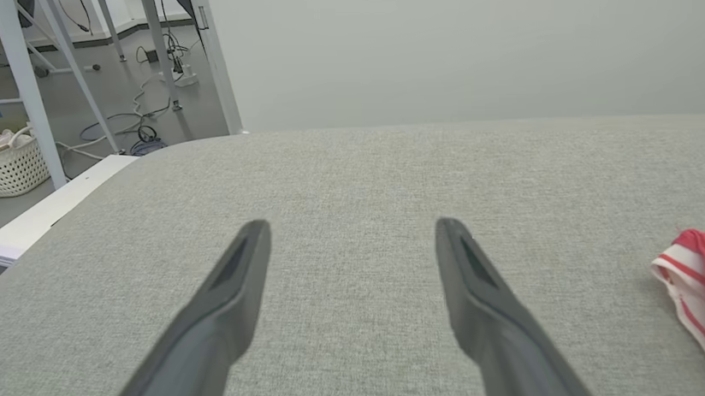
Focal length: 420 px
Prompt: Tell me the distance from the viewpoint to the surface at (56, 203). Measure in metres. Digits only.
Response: 0.780

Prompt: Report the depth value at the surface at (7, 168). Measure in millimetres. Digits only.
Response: 1147

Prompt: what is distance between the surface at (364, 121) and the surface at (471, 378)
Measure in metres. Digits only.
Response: 0.562

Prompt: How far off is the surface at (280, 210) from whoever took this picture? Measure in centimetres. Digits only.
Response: 32.2

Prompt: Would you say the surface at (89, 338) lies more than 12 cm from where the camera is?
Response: yes

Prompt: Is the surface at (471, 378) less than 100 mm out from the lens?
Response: no

